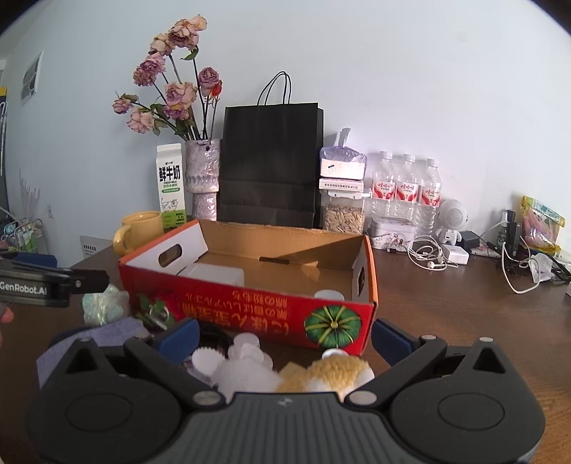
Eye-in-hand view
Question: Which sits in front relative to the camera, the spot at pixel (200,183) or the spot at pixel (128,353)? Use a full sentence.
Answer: From the camera's viewpoint, the closer of the spot at pixel (200,183) and the spot at pixel (128,353) is the spot at pixel (128,353).

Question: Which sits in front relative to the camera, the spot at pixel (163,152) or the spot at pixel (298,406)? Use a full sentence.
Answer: From the camera's viewpoint, the closer of the spot at pixel (163,152) and the spot at pixel (298,406) is the spot at pixel (298,406).

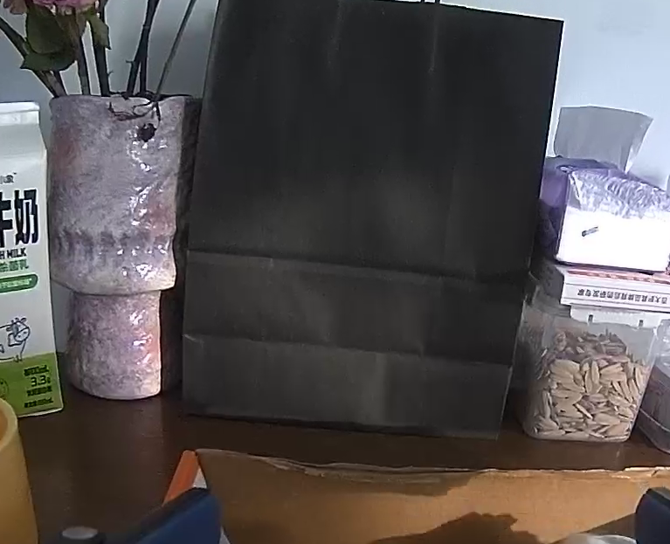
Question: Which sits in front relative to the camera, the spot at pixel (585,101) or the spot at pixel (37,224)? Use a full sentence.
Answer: From the camera's viewpoint, the closer of the spot at pixel (585,101) and the spot at pixel (37,224) is the spot at pixel (37,224).

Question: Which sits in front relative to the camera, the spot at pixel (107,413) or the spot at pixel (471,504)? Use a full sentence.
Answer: From the camera's viewpoint, the closer of the spot at pixel (107,413) and the spot at pixel (471,504) is the spot at pixel (471,504).

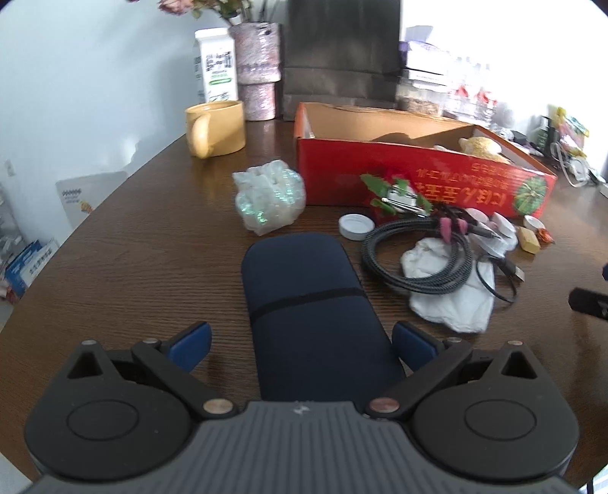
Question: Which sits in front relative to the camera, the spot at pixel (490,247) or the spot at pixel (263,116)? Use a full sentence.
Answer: From the camera's viewpoint, the closer of the spot at pixel (490,247) and the spot at pixel (263,116) is the spot at pixel (490,247).

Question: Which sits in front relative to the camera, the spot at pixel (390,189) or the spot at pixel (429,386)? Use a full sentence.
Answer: From the camera's viewpoint, the closer of the spot at pixel (390,189) and the spot at pixel (429,386) is the spot at pixel (429,386).

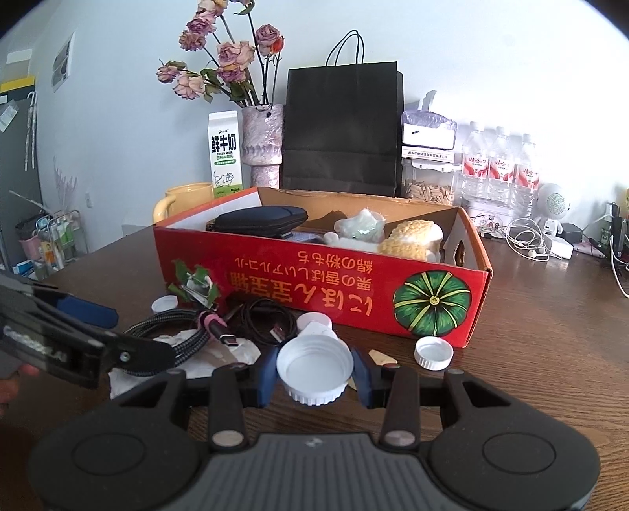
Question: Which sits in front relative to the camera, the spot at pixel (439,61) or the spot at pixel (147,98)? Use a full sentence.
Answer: From the camera's viewpoint, the closer of the spot at pixel (439,61) and the spot at pixel (147,98) is the spot at pixel (439,61).

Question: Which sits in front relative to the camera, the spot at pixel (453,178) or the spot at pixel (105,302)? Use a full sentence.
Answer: From the camera's viewpoint, the closer of the spot at pixel (453,178) and the spot at pixel (105,302) is the spot at pixel (105,302).

